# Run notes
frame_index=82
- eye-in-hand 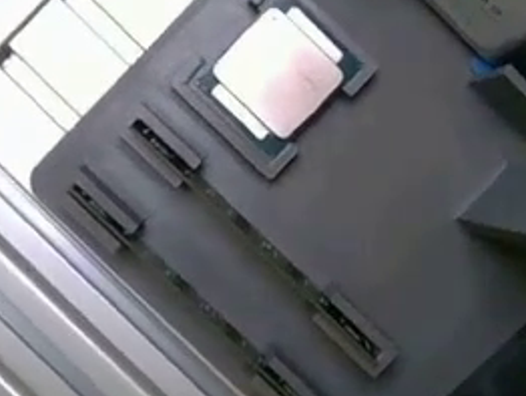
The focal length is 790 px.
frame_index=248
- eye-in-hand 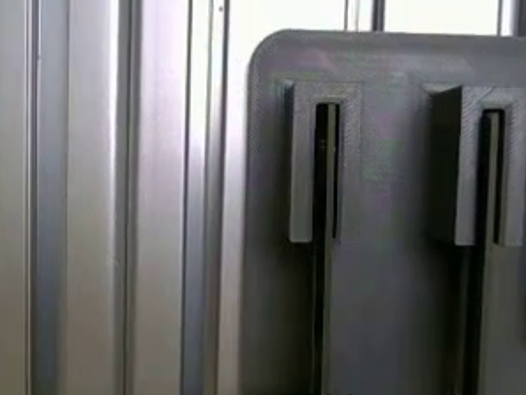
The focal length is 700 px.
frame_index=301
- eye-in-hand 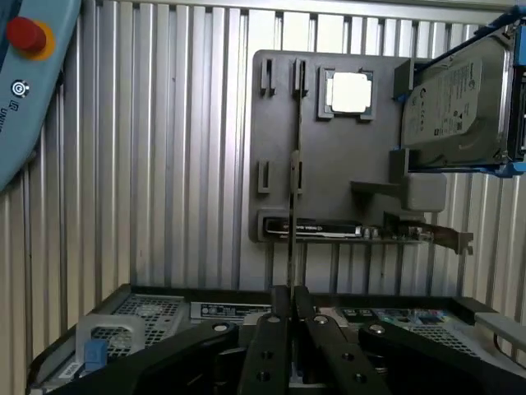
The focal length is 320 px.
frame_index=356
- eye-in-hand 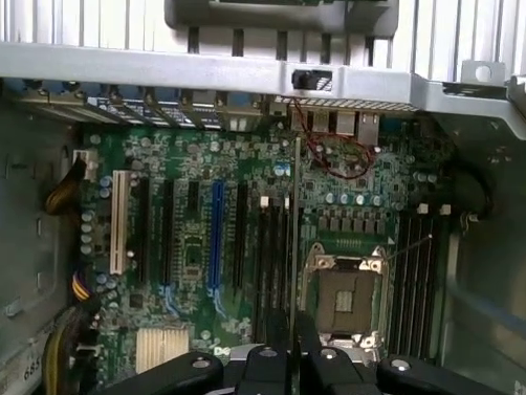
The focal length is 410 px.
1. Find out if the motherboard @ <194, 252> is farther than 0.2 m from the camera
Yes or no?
yes
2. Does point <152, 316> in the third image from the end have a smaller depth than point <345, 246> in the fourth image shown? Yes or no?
yes
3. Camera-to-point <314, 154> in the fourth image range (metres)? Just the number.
0.359
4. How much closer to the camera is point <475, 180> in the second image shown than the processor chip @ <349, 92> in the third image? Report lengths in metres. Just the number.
0.202
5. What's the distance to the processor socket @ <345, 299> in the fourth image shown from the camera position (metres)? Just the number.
0.368
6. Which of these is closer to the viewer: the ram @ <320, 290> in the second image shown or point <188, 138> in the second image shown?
ram @ <320, 290> in the second image shown
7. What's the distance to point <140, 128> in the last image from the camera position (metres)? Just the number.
0.349
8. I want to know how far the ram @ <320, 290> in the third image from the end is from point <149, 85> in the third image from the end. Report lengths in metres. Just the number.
0.069
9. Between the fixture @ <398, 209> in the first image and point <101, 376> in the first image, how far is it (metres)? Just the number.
0.147
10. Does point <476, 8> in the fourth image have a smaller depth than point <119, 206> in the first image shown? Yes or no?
no
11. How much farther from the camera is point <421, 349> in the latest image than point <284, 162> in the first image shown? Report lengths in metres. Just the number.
0.052
